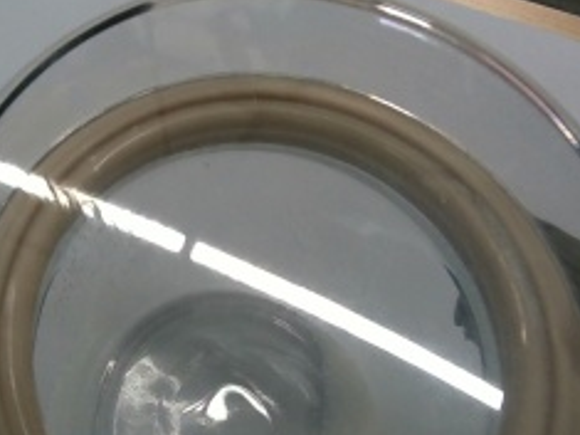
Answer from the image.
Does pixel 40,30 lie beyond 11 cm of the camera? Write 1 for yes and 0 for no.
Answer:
1
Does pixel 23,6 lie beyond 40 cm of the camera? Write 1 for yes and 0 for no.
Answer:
0
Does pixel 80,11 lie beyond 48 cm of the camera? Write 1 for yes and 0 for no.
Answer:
0
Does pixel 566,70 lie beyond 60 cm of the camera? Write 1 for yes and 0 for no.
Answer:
0
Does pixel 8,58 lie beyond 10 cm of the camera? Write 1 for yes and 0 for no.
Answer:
1
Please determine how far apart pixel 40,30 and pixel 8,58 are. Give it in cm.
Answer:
2.0
